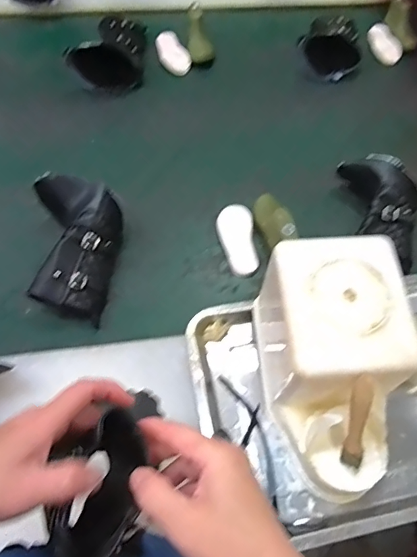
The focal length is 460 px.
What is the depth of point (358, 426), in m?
0.450
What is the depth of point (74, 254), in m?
0.642
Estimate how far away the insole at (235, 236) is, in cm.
75.3
